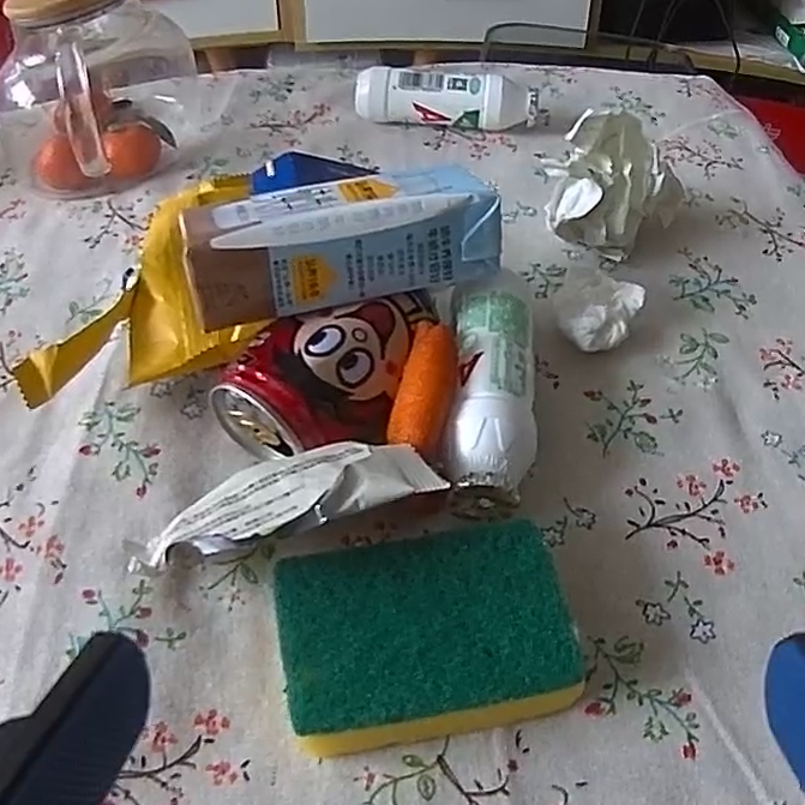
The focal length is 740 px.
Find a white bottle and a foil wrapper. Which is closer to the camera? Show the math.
White bottle: at (497, 389), depth ~ 26.6 cm
Foil wrapper: at (290, 503), depth ~ 20.7 cm
Comparison: 20.7 < 26.6
Closer to the camera: foil wrapper
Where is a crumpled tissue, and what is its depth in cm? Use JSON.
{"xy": [602, 311], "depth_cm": 32.1}
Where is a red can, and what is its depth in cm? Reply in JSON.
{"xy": [314, 389], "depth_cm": 25.6}
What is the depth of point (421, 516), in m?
0.261
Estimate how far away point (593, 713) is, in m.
0.225
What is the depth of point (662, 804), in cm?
20.4
